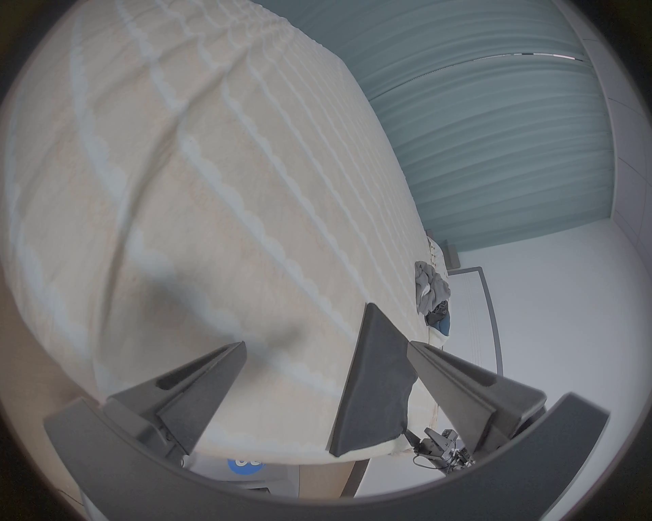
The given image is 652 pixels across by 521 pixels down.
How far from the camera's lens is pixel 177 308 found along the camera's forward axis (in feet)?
0.281

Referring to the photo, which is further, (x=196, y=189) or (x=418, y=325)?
(x=418, y=325)

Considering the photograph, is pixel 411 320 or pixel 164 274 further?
pixel 411 320

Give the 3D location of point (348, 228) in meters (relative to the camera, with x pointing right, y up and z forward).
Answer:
(0.037, 0.051, 0.269)

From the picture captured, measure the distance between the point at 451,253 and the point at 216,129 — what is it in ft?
6.704

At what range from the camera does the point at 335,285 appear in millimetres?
219

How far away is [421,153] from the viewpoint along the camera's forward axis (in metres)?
1.163

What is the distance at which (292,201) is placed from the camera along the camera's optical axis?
0.184 m

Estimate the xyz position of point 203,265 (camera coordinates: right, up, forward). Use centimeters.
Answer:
(-8.2, -0.3, 10.4)

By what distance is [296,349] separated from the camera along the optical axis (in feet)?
0.503

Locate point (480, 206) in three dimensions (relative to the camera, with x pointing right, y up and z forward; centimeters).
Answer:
(140.7, 49.3, 121.8)

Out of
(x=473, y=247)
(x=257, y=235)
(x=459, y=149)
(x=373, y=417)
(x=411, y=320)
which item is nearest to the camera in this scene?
(x=257, y=235)

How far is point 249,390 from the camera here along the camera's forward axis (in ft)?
0.355

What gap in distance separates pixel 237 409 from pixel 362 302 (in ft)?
0.707

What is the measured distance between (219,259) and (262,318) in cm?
5.6

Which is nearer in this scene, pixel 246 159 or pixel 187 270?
pixel 187 270

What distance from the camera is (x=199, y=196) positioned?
0.352ft

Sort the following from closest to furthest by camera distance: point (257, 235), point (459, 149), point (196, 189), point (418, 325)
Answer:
point (196, 189)
point (257, 235)
point (418, 325)
point (459, 149)

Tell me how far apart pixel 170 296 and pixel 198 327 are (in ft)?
0.084

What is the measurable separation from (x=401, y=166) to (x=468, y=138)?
600 mm

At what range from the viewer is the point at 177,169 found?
0.308 ft

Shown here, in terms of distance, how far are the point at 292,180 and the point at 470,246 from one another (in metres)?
2.053

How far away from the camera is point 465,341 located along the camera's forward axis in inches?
39.45
